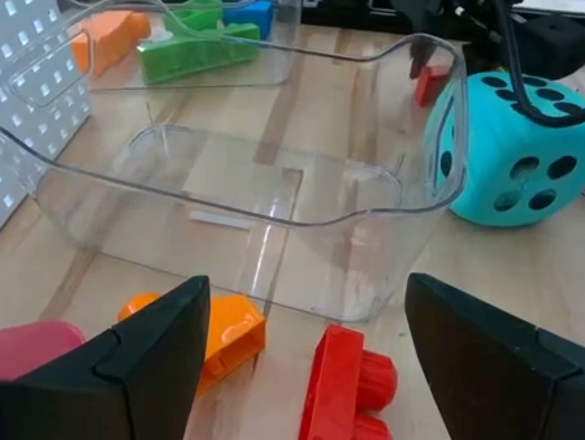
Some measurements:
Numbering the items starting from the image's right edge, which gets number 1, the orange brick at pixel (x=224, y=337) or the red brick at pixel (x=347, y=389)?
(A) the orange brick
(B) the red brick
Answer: B
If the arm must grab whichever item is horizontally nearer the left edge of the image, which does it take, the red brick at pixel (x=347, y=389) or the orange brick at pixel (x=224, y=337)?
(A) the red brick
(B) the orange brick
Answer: B
